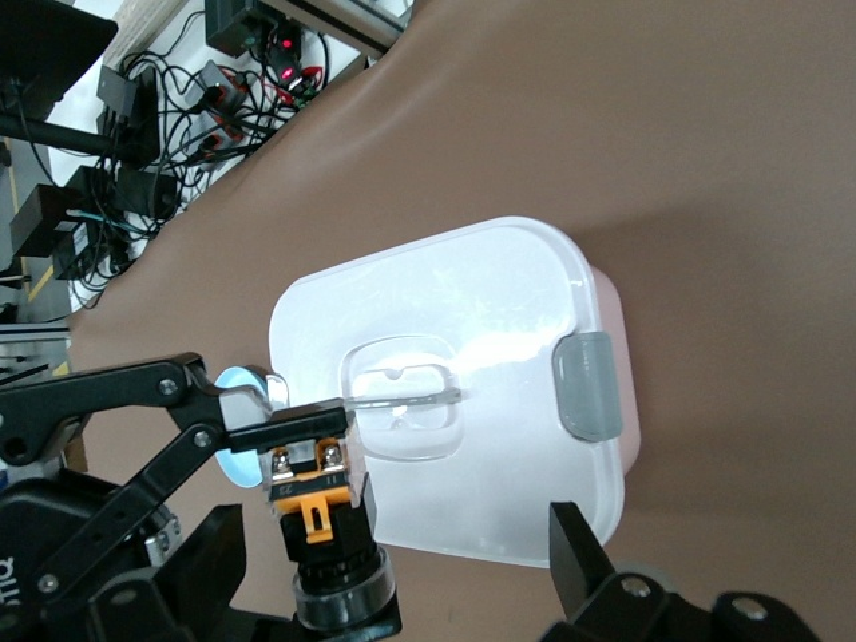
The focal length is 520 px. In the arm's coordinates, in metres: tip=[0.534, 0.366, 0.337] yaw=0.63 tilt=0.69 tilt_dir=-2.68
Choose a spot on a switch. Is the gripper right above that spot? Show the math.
Switch: pixel (321, 515)
Going straight down, the gripper lands at: (604, 418)
Offset right in the image ≈ -0.024 m
Offset up in the image ≈ -0.005 m
Image right, in the arm's axes = (cos(yaw), sin(yaw)) = (cos(0.63), sin(0.63)) = (0.808, 0.589)
Image up, in the arm's axes = (-sin(yaw), cos(yaw)) = (-0.589, 0.808)
Move = offset right * image right + offset up * image up = -0.024 * (0.808, 0.589) + (-0.005) * (-0.589, 0.808) = (-0.016, -0.018) m
New position = tip + move = (0.534, 0.366) + (-0.016, -0.018) = (0.518, 0.348) m
Length of the move = sqrt((-0.016)^2 + (-0.018)^2) = 0.024 m
Lined up (within 0.02 m)? 0.024 >= 0.02, so no
